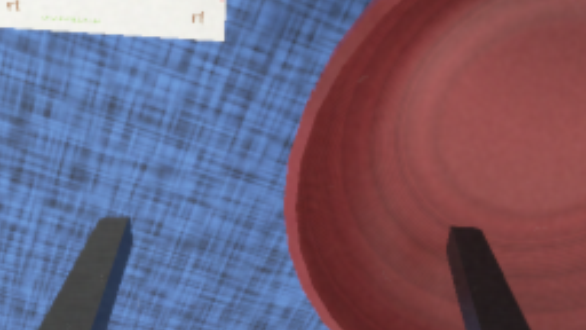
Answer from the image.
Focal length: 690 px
Compute the distance from the fingertips to the surface at <404, 26>. Use centimeters. Tell me briefly.
Roughly 6.6 cm.
